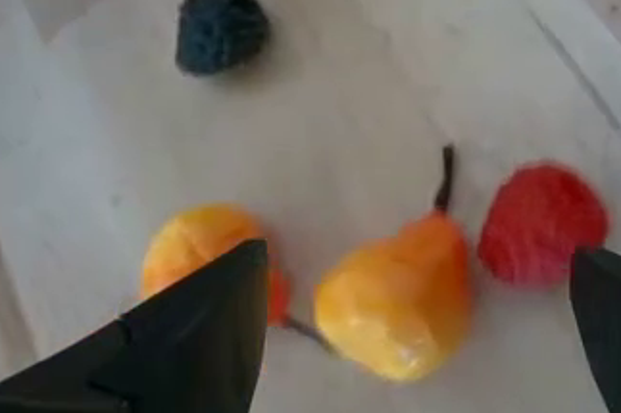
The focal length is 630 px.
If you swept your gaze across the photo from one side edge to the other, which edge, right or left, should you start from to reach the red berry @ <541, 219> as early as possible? right
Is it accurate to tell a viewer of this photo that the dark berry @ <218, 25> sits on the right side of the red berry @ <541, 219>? no
